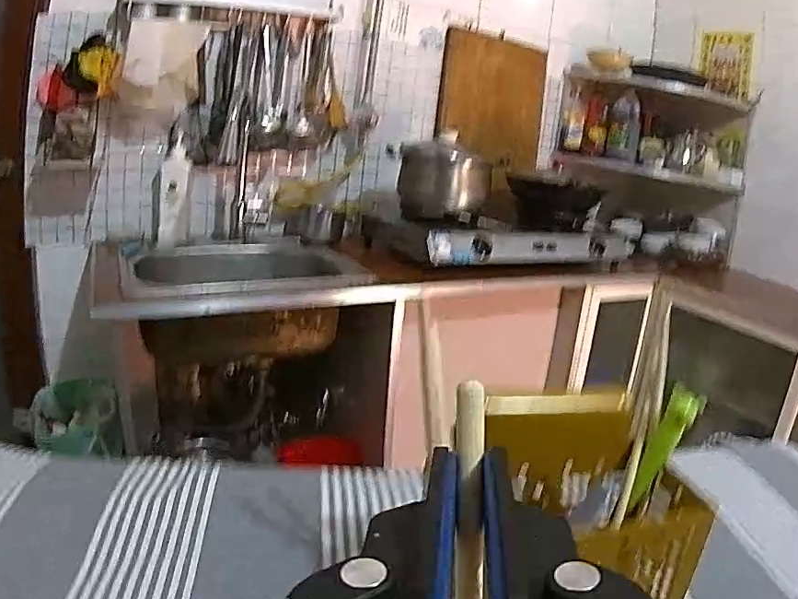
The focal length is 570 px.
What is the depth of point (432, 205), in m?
1.379
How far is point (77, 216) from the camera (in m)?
1.178
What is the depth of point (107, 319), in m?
0.812
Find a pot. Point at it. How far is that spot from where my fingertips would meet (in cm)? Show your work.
Where the fingertips would meet: at (466, 474), depth ≈ 13.1 cm
Pot: at (440, 177), depth ≈ 135.8 cm
Ahead = object depth - fingertip depth = 135.8 - 13.1 = 122.7 cm
Right of the fingertips ≈ -6.5 cm
Down from the fingertips ≈ -39.6 cm
Straight-line distance = √(ahead² + right² + down²) = √(122.7² + (-6.5)² + (-39.6)²) = 129.1 cm
